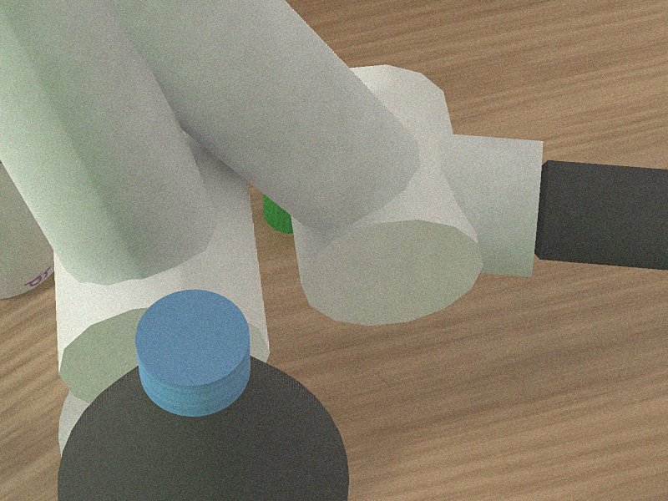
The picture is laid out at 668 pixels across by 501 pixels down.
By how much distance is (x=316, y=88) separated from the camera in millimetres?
589

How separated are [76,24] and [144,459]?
0.434ft

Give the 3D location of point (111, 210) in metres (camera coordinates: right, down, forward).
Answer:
(-0.075, -0.014, 0.544)

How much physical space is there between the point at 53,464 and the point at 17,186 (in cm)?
23.0

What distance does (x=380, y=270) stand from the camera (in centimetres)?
68.5

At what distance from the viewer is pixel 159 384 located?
1.377ft

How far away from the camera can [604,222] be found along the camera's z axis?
26.86 inches

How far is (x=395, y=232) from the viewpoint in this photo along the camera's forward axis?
664 millimetres

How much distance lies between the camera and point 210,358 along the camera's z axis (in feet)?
1.380

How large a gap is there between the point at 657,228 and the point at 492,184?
2.83 inches

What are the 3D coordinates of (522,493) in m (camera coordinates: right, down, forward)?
(0.087, 0.113, 0.747)

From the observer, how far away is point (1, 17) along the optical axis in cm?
46.4

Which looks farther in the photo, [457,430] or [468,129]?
[468,129]

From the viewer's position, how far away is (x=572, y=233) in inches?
26.99

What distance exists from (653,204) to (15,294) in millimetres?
316

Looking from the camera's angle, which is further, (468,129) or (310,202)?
(468,129)

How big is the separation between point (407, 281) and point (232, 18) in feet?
0.650

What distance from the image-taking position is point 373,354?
78.9cm

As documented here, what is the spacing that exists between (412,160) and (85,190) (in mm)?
180

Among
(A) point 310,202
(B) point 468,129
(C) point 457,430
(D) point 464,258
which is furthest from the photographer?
(B) point 468,129

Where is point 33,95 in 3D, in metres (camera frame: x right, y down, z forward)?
(-0.092, -0.047, 0.493)

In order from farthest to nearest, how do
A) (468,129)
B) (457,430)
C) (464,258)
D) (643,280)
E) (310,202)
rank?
(468,129)
(643,280)
(457,430)
(464,258)
(310,202)
